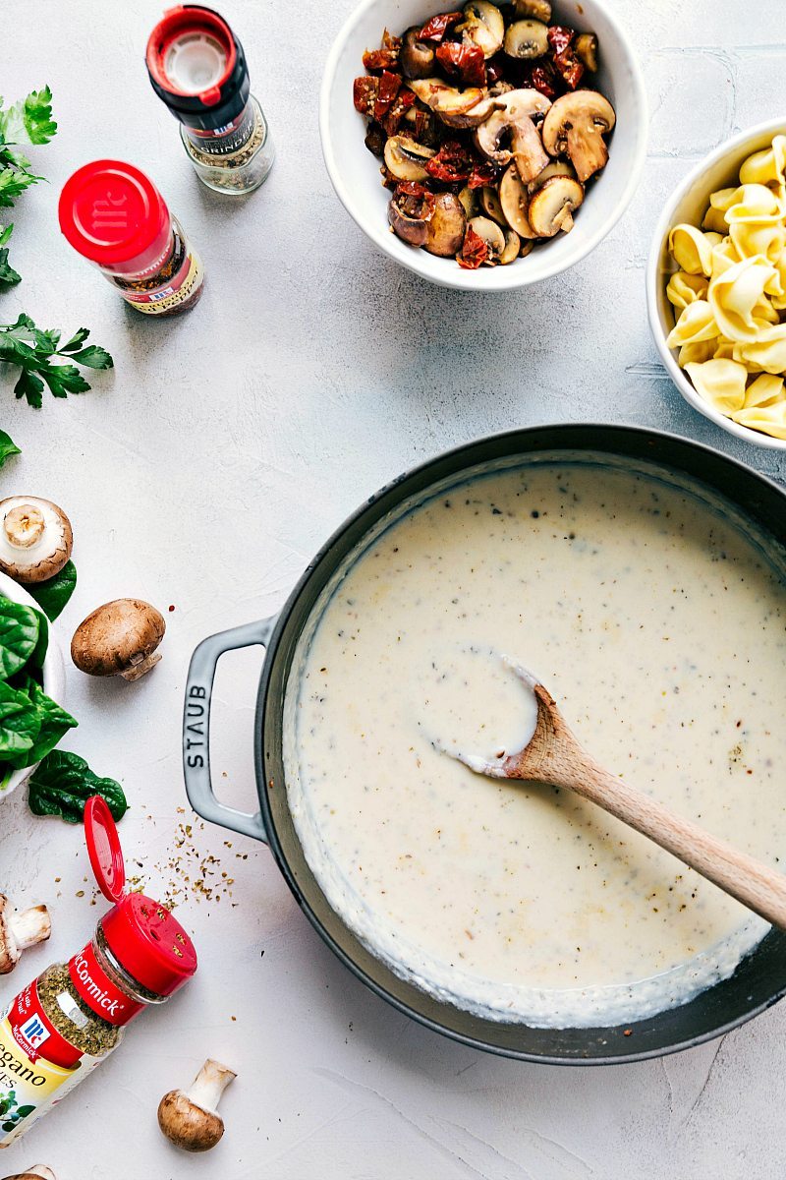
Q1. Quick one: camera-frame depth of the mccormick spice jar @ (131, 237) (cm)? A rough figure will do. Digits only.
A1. 55

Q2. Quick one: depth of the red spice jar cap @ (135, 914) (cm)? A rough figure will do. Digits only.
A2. 57

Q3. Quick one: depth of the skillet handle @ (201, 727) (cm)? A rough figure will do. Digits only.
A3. 52

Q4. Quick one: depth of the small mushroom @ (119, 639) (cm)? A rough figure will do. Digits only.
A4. 57

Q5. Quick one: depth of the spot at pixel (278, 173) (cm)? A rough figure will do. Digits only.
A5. 60

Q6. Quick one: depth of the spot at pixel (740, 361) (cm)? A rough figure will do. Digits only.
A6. 55

